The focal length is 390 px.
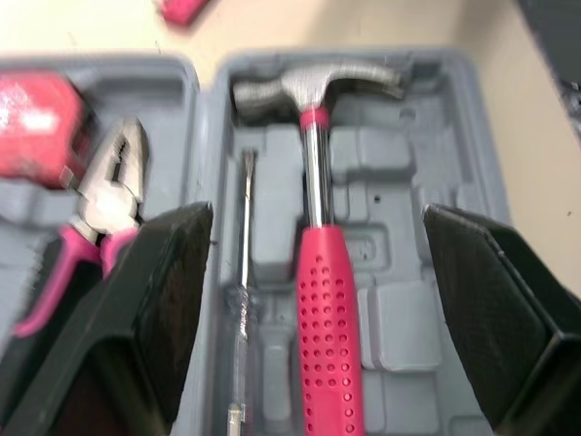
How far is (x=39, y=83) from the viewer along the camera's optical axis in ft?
0.578

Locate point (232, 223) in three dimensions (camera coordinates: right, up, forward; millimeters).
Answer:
(-23, -2, 154)

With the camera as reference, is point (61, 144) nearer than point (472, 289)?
No

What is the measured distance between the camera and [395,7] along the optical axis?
20.6 centimetres

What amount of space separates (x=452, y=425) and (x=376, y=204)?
8.3 centimetres

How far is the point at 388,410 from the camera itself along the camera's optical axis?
12.8 centimetres

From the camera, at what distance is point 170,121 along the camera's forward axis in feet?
0.577

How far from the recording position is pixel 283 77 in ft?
0.571

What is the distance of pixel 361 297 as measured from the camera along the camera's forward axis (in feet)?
0.453

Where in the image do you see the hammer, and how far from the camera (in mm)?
(327, 307), 131 mm

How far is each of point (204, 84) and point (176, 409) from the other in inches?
6.59

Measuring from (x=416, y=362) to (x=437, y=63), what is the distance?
129mm

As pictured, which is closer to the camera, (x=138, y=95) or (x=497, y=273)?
(x=497, y=273)

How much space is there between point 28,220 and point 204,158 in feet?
0.258

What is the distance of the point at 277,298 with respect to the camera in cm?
14.5

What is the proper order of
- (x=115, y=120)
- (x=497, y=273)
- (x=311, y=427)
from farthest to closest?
1. (x=115, y=120)
2. (x=311, y=427)
3. (x=497, y=273)

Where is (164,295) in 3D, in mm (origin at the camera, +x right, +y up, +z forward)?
(-21, -13, 65)

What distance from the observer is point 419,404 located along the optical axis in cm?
12.8
